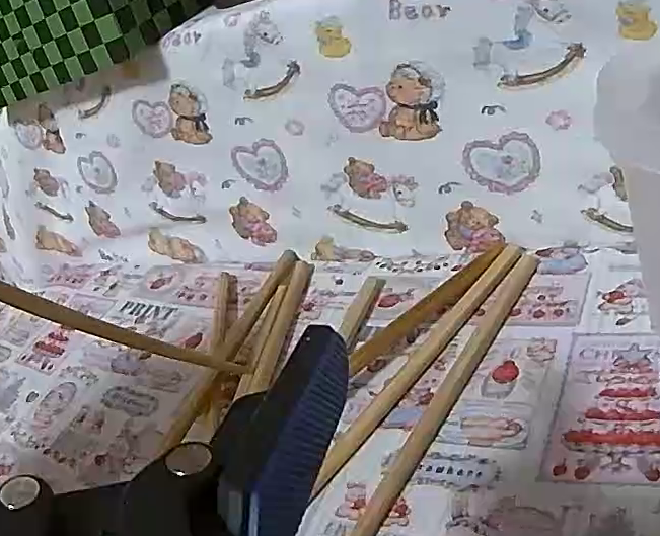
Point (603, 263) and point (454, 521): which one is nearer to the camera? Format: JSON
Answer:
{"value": "point (454, 521)"}
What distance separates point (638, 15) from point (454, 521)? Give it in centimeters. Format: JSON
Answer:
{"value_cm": 19.8}
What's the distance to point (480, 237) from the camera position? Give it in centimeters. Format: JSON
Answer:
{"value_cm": 30.4}
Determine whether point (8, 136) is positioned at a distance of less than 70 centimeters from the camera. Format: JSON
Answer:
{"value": true}
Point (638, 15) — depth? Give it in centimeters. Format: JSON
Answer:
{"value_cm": 20.2}
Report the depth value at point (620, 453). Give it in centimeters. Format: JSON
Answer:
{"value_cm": 18.5}
